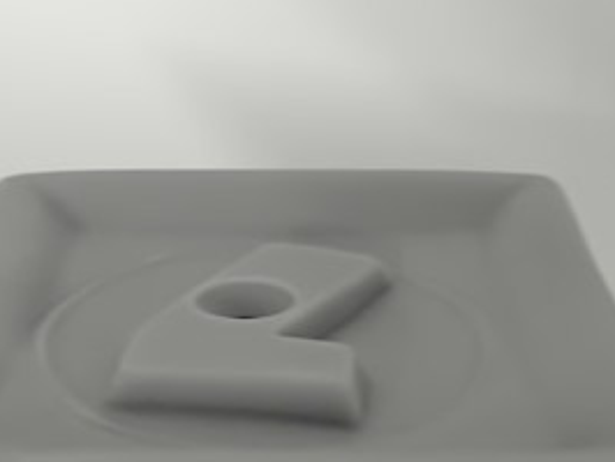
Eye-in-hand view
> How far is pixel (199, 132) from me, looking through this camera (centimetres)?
Approx. 17 cm
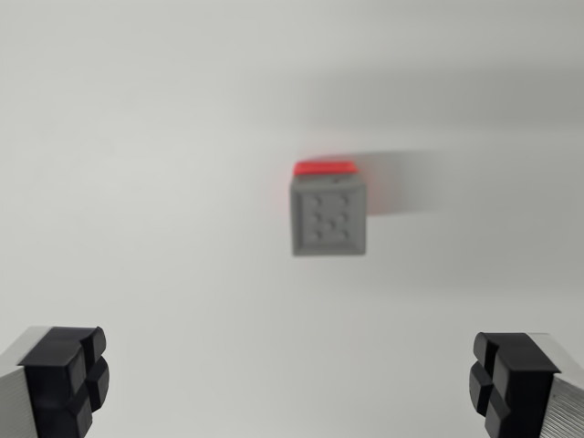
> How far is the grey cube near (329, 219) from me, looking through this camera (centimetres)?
Approx. 34 cm
